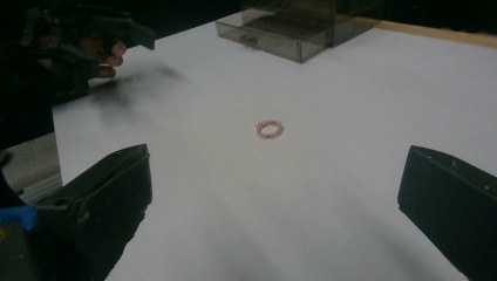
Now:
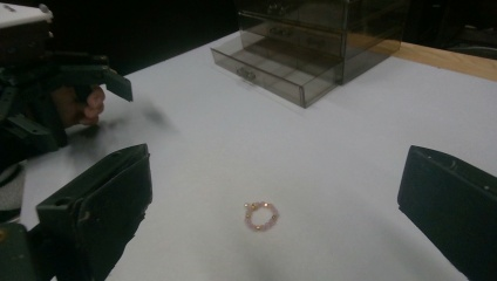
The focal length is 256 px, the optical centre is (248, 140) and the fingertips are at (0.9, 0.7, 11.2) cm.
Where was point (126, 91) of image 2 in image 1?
[149, 39]
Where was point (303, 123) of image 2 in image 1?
[300, 73]
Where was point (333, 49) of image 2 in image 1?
[324, 15]
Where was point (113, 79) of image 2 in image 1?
[137, 28]
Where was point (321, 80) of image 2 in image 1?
[314, 43]
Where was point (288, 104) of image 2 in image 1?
[287, 61]
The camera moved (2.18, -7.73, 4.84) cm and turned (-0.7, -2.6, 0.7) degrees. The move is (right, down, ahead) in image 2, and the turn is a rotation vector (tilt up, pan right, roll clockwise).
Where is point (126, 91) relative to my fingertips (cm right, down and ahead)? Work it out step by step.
In image 1: (149, 39)
Lens distortion: small
With the camera's turn undone = (149, 39) rotated by (0.7, 2.6, -0.7) degrees = (160, 38)
Disparity in y = 38 - 91 = -53 px
Pixels from centre = 38 - 140 = -102 px
Depth = (focal length * move down - pixels from centre * move ahead) / disparity = (256 * (-7.73) - (-102) * 4.84) / (-53) = (-1978.88 - (-493.68)) / (-53) = -1485.2 / (-53) = 28.0 cm
Right of the camera = (x - centre x) * depth / focal length = (126 - 248) * 28.0 / 256 = -13.3 cm
Down from the camera = (y - centre y) * depth / focal length = (91 - 140) * 28.0 / 256 = -5.4 cm
Offset = (right, down, depth) - fingertips = (-13.3, -5.4, 28.0) - (0.9, 0.7, 11.2) = (-14.2, -6.1, 16.8) cm
Between the fingers? no
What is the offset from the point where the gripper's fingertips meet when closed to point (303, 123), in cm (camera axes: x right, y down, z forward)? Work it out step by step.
In image 1: (300, 73)
Lens distortion: small
With the camera's turn undone = (300, 73) rotated by (0.7, 2.6, -0.7) degrees = (312, 68)
Disparity in y = 68 - 123 = -55 px
Pixels from centre = 68 - 140 = -72 px
Depth = (focal length * move down - pixels from centre * move ahead) / disparity = (256 * (-7.73) - (-72) * 4.84) / (-55) = (-1978.88 - (-348.48)) / (-55) = -1630.4 / (-55) = 29.6 cm
Right of the camera = (x - centre x) * depth / focal length = (303 - 248) * 29.6 / 256 = 6.4 cm
Down from the camera = (y - centre y) * depth / focal length = (123 - 140) * 29.6 / 256 = -2.0 cm
Offset = (right, down, depth) - fingertips = (6.4, -2.0, 29.6) - (0.9, 0.7, 11.2) = (5.5, -2.7, 18.4) cm
Between the fingers? no
